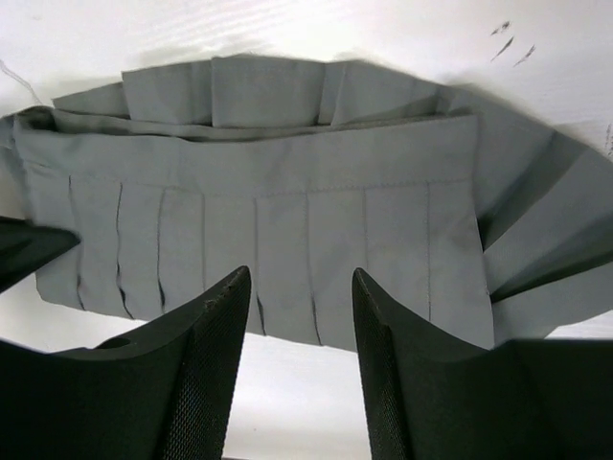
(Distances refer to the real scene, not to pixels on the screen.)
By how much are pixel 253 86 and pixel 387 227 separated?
0.14 m

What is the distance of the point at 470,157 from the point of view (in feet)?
0.84

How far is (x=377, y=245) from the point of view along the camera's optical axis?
0.934 feet

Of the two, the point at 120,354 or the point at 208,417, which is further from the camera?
the point at 208,417

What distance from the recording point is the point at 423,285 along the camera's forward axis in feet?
0.91

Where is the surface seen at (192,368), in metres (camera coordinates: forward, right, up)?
(0.082, -0.027, -0.031)

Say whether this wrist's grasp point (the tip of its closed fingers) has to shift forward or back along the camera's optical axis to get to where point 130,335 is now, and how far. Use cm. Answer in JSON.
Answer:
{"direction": "back", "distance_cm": 6.7}

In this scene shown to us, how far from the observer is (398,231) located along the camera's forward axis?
28.1 cm

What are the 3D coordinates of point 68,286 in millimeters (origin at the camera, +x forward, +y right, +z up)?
(358, -237, -57)

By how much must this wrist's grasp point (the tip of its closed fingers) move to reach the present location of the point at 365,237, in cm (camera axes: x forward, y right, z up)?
(13.8, 4.4, 1.2)

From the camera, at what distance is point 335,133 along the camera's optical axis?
26.8cm

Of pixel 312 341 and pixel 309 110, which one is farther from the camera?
pixel 312 341

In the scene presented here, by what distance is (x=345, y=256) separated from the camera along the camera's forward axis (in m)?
0.29

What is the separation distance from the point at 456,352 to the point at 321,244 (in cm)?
22.8

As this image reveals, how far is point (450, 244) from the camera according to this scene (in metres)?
0.27

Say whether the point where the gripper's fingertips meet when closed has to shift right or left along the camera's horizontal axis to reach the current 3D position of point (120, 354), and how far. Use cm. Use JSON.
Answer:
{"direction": "left", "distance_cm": 2.9}

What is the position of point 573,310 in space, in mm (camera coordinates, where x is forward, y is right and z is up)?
(276, 192, -61)

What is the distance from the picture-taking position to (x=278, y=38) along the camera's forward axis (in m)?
0.26

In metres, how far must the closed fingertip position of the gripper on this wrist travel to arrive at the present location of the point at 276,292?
0.17

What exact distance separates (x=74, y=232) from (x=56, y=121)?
10.0cm

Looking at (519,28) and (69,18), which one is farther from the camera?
(69,18)

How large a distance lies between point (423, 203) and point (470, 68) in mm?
94

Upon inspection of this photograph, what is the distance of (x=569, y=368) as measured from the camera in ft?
0.11

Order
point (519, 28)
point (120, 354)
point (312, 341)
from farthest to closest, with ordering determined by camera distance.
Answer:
point (312, 341), point (519, 28), point (120, 354)

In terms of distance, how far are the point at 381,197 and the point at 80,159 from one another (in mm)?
250

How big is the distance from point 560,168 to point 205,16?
0.26 m

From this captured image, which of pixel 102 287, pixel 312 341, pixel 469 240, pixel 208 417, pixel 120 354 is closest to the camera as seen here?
pixel 120 354
